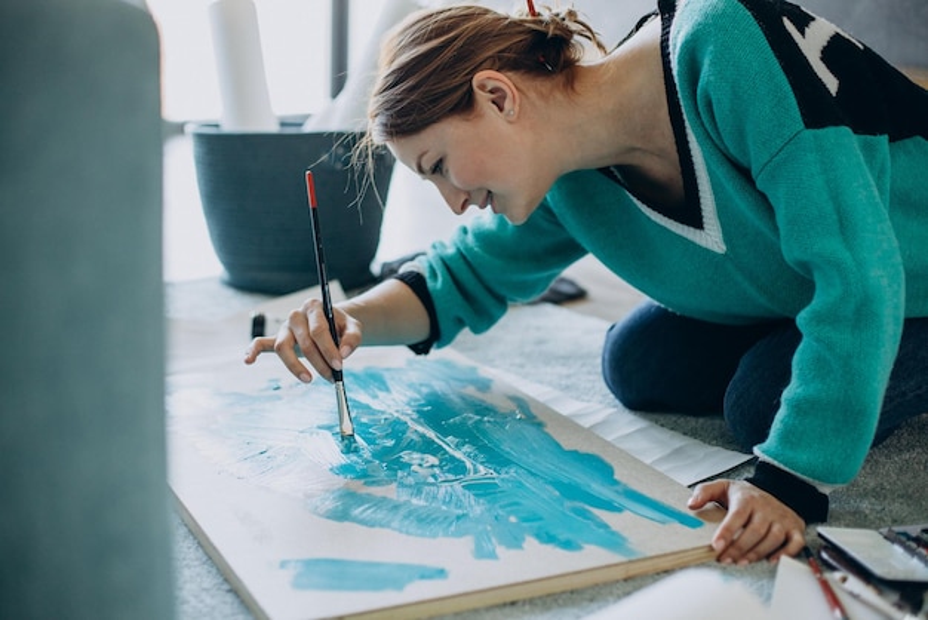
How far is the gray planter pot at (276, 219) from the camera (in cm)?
164.0
